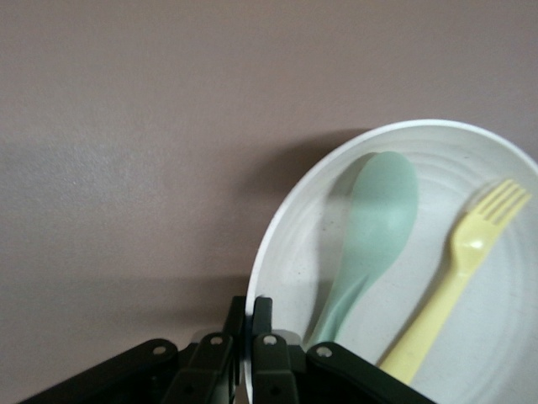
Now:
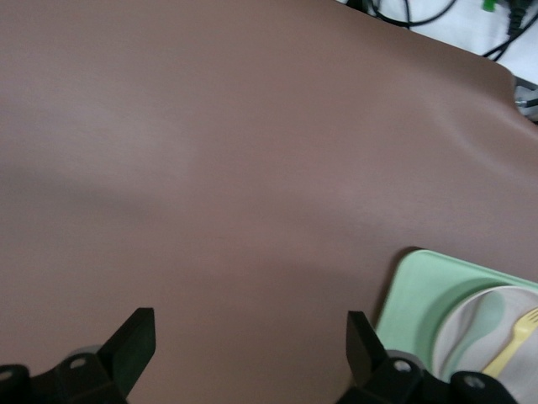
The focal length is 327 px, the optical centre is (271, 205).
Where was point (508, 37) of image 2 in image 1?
out of view
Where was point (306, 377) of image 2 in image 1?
out of view
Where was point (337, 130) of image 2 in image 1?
[443, 55]
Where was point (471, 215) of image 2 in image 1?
out of view
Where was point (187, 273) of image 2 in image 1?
out of view
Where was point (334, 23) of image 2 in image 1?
out of view
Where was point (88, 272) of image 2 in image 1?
out of view
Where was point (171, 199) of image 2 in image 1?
[143, 306]
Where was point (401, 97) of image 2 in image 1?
out of view
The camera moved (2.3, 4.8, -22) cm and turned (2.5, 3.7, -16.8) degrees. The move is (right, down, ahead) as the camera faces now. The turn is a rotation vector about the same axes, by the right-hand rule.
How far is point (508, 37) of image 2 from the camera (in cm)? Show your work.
Match in image 1: out of view, so can't triangulate
Depth by eye ≈ 43.7 cm
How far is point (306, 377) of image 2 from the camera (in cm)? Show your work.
Match in image 1: out of view, so can't triangulate
Depth by eye ≈ 44.0 cm
